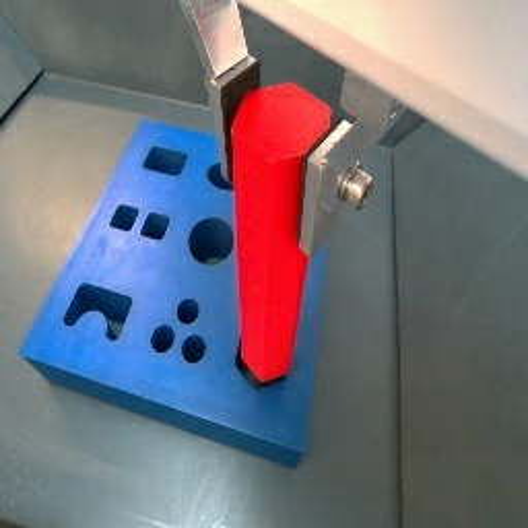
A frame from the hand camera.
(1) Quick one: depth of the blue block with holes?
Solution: around 26.5 centimetres
